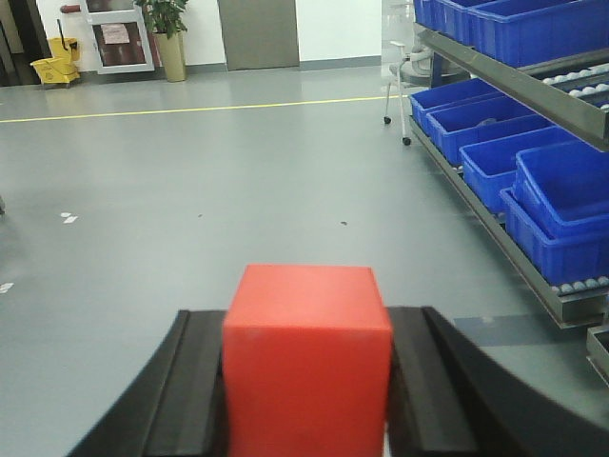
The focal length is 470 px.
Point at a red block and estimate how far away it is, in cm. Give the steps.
Pixel: (307, 337)
Opposite edges: (223, 360), (389, 360)
Apparent span = 389 - 223 = 166 px
Real span ≈ 3.3 cm
Distance = focal length * real span / apparent span = 470 * 3.3 / 166 = 9.3 cm
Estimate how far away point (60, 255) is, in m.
2.09
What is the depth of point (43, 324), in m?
1.68
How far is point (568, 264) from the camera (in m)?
1.30
